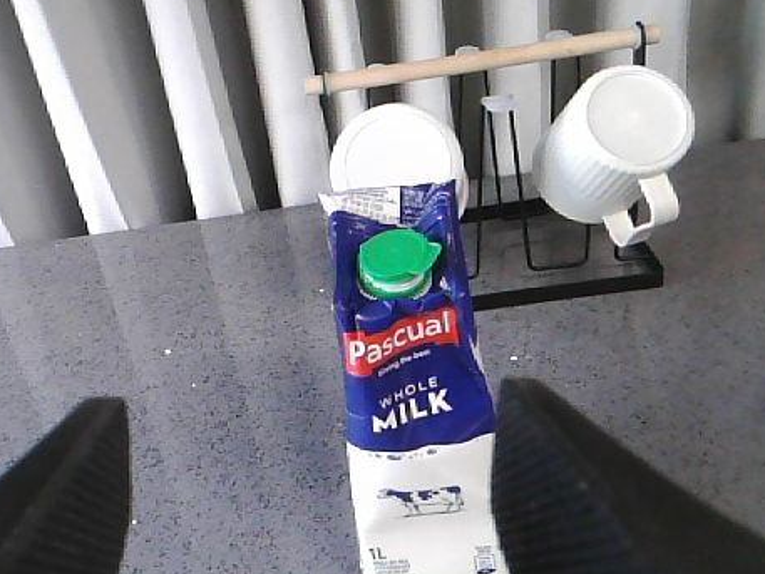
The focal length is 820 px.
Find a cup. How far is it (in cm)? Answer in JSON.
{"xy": [606, 154], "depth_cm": 51.5}
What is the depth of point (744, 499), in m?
0.442
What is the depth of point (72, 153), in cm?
75.2
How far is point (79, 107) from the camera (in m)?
0.722
